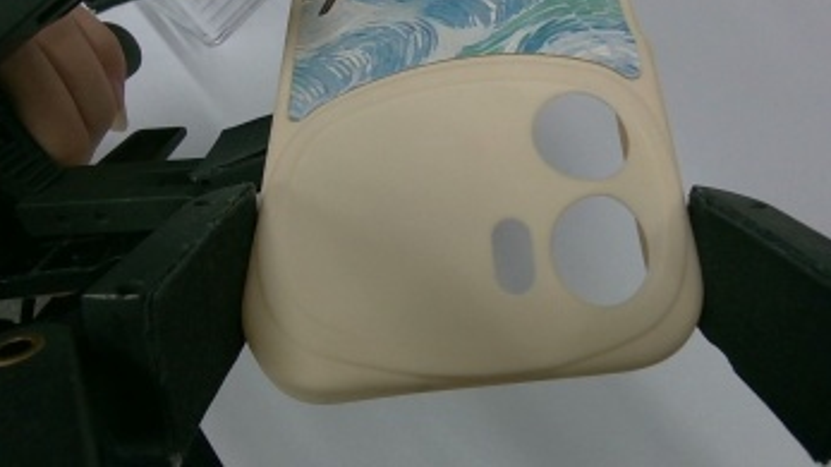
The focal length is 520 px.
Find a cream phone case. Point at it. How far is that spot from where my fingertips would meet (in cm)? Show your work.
Where the fingertips would meet: pixel (464, 209), depth ≈ 11.2 cm
Cream phone case: pixel (463, 20), depth ≈ 9.6 cm
Ahead = object depth − fingertip depth = 9.6 − 11.2 = -1.6 cm
Right of the fingertips ≈ -0.1 cm
Down from the fingertips ≈ -3.6 cm
Straight-line distance = √(ahead² + right² + down²) = √((-1.6)² + (-0.1)² + (-3.6)²) = 3.9 cm
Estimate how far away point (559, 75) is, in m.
0.089
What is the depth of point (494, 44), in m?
0.093
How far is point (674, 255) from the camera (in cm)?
8.4
